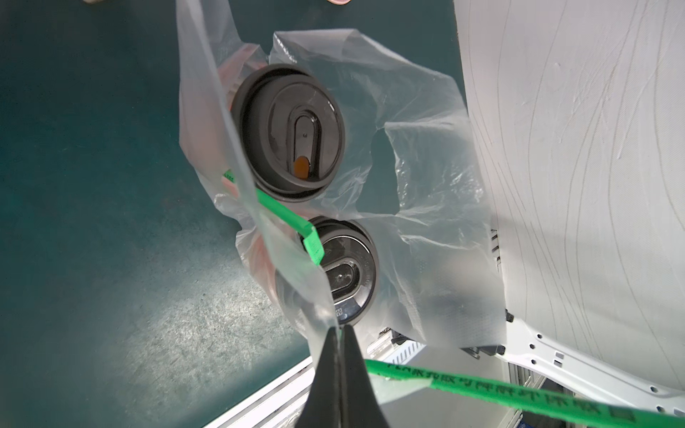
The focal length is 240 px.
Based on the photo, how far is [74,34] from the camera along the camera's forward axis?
228 mm

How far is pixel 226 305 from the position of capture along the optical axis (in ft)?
0.992

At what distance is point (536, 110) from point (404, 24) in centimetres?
32.2

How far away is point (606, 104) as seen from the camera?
0.417 meters

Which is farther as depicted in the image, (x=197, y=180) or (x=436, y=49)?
(x=436, y=49)

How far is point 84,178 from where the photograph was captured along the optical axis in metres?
0.234

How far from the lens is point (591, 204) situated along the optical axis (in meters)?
0.469

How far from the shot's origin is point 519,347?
0.358 meters

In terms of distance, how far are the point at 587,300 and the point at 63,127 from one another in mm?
890

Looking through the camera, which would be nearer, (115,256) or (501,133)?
(115,256)

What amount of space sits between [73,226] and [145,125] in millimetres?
115

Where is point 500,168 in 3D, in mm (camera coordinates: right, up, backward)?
(395, 91, -587)

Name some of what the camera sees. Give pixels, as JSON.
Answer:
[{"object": "cup", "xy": [293, 134]}, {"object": "bag", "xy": [418, 100]}]

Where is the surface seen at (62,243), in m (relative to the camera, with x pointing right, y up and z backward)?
(-0.263, -0.031, -0.227)

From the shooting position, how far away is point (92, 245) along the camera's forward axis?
238 millimetres

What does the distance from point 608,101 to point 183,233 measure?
69.1cm

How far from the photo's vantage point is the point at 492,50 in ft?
1.737

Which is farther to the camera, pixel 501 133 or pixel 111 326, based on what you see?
pixel 501 133
